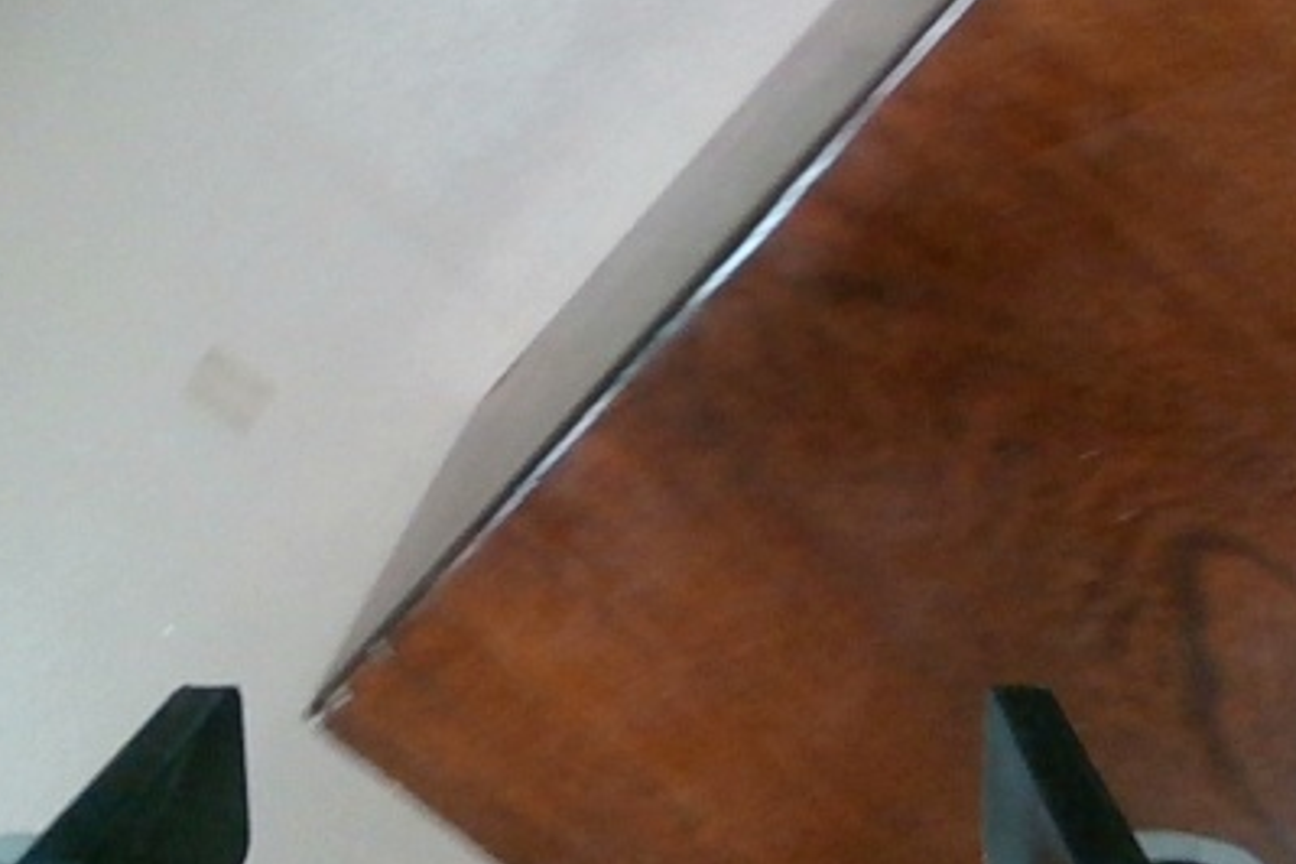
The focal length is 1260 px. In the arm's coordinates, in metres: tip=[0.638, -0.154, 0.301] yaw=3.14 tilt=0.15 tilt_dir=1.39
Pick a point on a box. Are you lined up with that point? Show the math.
Box: pixel (1112, 446)
Spot straight below the gripper: (661, 447)
Offset right in the image ≈ 0.093 m
Offset up in the image ≈ -0.002 m
Image right, in the arm's axes = (cos(yaw), sin(yaw)) = (cos(3.14), sin(3.14)) = (-1.000, 0.002)
Image up, in the arm's axes = (-sin(yaw), cos(yaw)) = (-0.002, -1.000)
Move = offset right × image right + offset up × image up = 0.093 × (-1.000, 0.002) + (-0.002) × (-0.002, -1.000) = (-0.093, 0.002) m
New position = tip + move = (0.638, -0.154) + (-0.093, 0.002) = (0.545, -0.152) m
Distance to move = √((-0.093)² + 0.002²) = 0.093 m
Lined up (within 0.02 m)? 0.093 ≥ 0.02, so no
